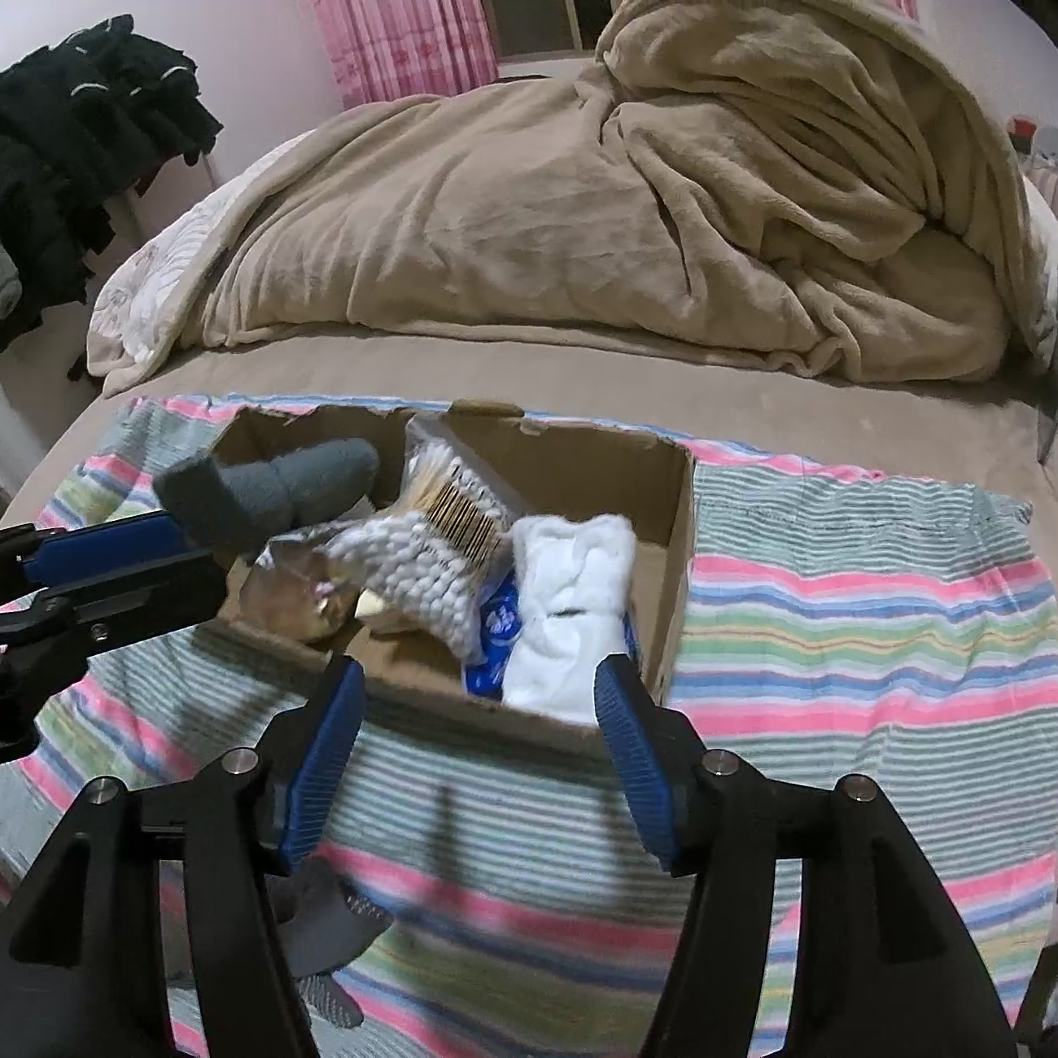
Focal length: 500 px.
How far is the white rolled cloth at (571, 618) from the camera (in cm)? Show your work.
Physical size ≈ 3.9 cm
Edge pixels: (519, 615), (626, 622)
Size in the image = √((626 − 519)² + (622 − 615)²) = 107 px
Distance from the camera = focal length × physical size ÷ size in the image = 500 × 3.9 ÷ 107 = 18.2 cm
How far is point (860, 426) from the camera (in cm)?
31.3
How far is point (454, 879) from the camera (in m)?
0.174
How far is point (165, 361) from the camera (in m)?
0.591
